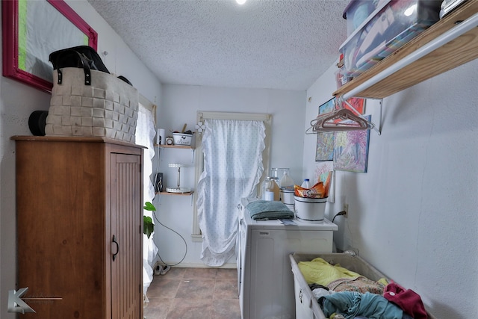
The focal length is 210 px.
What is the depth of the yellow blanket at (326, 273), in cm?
128.5
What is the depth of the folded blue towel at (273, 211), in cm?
164.8
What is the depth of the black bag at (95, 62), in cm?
92.8
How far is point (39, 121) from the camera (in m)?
0.94
